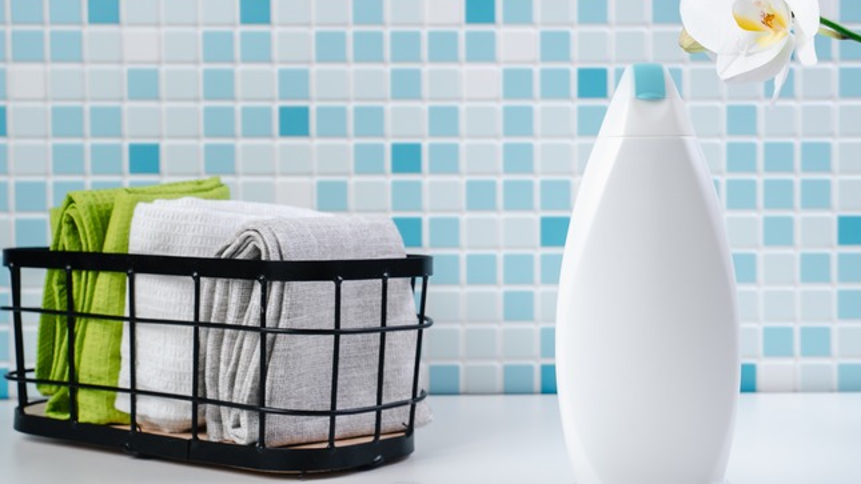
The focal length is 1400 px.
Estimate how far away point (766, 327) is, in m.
1.023
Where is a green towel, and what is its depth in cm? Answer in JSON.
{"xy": [95, 292], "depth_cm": 85.3}
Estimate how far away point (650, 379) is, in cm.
72.0
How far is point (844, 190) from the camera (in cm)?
102.7
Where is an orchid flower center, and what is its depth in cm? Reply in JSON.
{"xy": [764, 16], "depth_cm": 71.0}
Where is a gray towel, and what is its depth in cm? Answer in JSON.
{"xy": [307, 354], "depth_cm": 78.7}
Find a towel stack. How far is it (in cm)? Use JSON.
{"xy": [227, 306], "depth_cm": 79.7}
